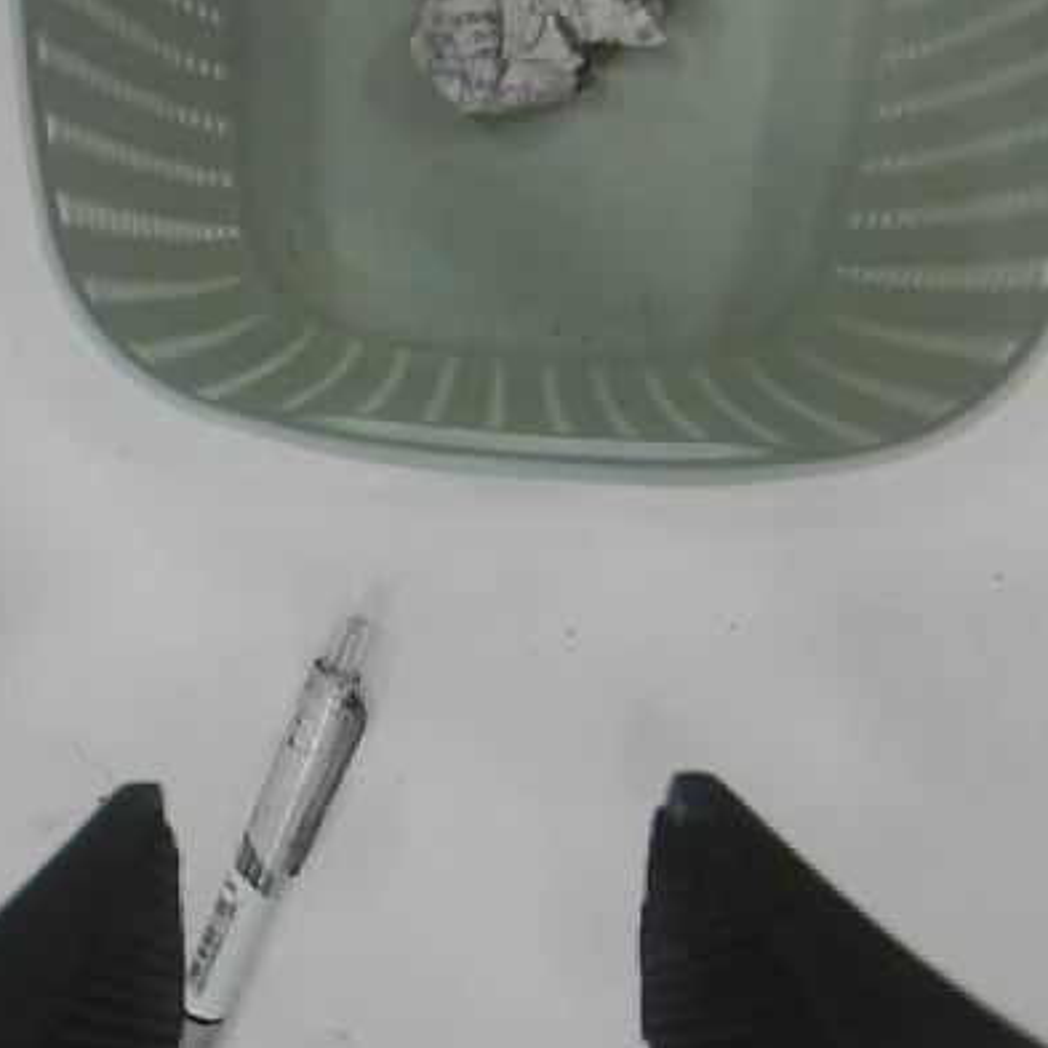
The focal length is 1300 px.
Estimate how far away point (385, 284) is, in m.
0.27
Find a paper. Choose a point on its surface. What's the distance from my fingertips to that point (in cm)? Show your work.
Where the fingertips would meet: pixel (403, 814), depth: about 12.1 cm
Paper: pixel (508, 38), depth: about 24.6 cm
Forward = object depth - fingertip depth = 24.6 - 12.1 = 12.5 cm
Right of the fingertips: about 1.8 cm
Down from the fingertips: about -12.0 cm
Distance = sqrt(forward^2 + right^2 + down^2) = sqrt(12.5^2 + 1.8^2 + (-12.0)^2) = 17.4 cm
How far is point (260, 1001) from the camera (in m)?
0.30
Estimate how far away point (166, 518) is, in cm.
28.4
